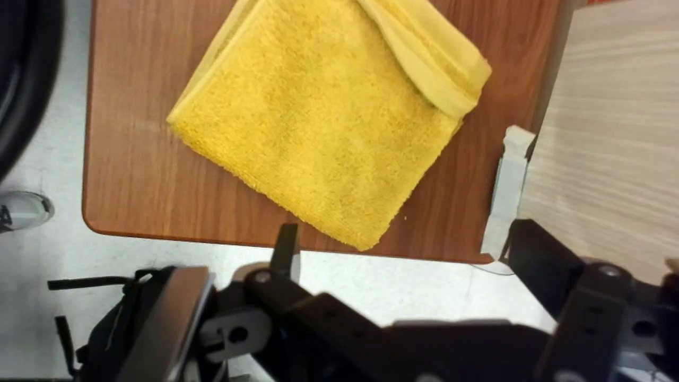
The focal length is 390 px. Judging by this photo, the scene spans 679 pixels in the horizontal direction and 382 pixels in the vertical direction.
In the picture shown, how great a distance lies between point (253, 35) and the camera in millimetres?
259

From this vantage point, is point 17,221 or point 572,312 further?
point 17,221

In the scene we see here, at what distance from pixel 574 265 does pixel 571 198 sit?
0.755ft

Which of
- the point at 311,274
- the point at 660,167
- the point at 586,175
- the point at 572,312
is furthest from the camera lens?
the point at 311,274

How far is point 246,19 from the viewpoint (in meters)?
0.255

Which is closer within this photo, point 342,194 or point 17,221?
point 342,194

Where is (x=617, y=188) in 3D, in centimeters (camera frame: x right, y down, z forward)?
(19.9, -0.3, 28.1)

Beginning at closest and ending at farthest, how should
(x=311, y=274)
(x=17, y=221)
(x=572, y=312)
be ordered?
(x=572, y=312) < (x=17, y=221) < (x=311, y=274)

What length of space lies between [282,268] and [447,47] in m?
0.238

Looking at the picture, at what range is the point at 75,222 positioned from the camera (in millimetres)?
971

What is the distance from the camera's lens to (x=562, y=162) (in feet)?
1.057

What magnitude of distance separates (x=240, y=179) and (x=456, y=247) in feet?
0.647

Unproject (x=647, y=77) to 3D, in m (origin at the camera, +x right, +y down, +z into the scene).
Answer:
(0.210, -0.079, 0.268)

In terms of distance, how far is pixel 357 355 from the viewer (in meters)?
0.075

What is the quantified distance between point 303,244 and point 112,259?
903 mm

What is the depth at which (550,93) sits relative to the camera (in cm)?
33.0

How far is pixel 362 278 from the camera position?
122.9cm

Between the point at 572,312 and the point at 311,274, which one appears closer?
the point at 572,312

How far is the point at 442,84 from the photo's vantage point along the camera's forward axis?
0.279 meters

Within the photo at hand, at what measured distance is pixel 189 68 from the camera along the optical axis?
0.880ft

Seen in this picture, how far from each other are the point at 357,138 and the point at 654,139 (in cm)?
20.0

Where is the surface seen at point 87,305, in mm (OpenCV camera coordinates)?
(-664, 295, 1019)

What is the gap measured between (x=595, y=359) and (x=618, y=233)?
25.6cm
